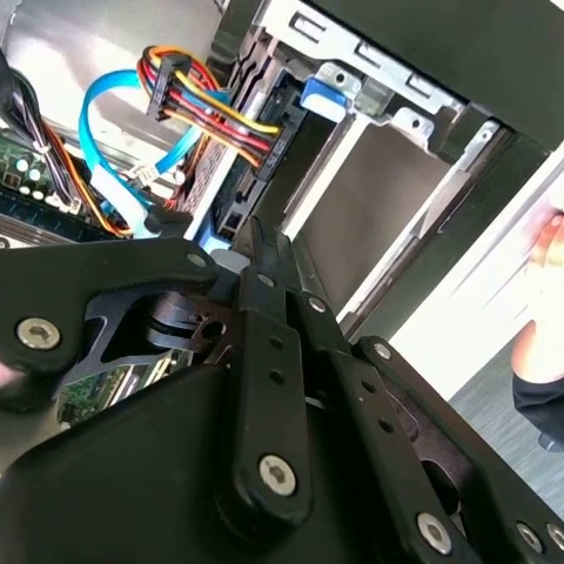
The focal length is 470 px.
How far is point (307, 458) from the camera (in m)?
0.070
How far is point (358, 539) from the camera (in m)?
0.069
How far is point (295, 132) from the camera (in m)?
0.180
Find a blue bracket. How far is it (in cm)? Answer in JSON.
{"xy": [322, 91], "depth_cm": 16.9}
